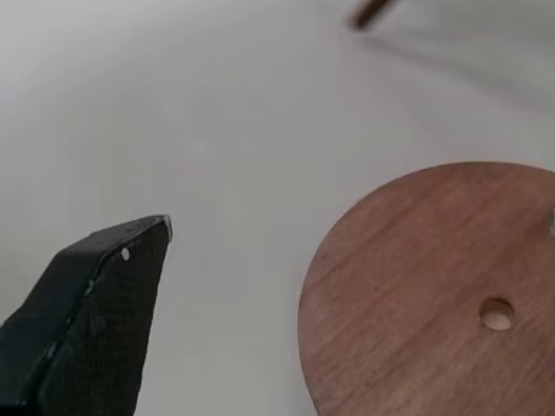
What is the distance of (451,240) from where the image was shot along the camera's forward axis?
21.5 cm

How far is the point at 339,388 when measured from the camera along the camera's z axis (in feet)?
0.621

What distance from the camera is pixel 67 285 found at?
7.1 centimetres

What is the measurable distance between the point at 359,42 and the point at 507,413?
8.03 inches

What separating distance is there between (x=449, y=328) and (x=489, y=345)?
0.014m

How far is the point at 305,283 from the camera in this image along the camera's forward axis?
213mm

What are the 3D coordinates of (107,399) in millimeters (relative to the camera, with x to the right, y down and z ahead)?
(-21, 24, 74)

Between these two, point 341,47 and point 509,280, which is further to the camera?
point 341,47

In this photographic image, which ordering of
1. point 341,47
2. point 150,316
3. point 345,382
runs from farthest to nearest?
1. point 341,47
2. point 345,382
3. point 150,316

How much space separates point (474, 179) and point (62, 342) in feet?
0.654

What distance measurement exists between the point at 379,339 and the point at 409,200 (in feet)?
0.200

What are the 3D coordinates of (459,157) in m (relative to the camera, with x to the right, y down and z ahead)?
(0.082, -0.023, 0.251)

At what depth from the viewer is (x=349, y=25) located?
31.4 centimetres

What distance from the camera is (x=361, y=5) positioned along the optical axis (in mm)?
322

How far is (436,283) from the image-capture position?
20.6 centimetres

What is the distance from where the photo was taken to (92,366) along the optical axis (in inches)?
2.74

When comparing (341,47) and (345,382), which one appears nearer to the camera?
(345,382)

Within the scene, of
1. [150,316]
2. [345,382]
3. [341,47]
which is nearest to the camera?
[150,316]

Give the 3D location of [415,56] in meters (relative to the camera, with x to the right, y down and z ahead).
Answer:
(0.073, -0.080, 0.291)

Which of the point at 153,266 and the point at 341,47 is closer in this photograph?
the point at 153,266

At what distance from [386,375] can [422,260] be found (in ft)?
0.152

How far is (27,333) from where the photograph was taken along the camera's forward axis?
2.53 inches
